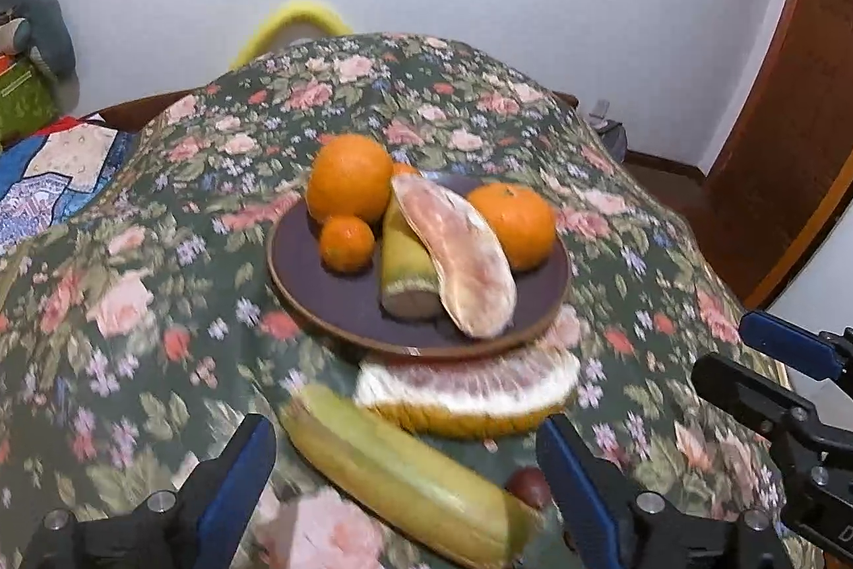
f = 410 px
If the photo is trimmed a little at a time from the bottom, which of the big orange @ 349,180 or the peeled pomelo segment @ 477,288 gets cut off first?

the peeled pomelo segment

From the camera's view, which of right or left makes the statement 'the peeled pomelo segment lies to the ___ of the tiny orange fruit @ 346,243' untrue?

left

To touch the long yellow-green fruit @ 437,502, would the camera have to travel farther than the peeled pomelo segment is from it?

no

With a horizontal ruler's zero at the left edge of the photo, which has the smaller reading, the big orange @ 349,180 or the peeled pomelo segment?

the big orange

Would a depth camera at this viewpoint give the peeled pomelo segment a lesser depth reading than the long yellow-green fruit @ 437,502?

no

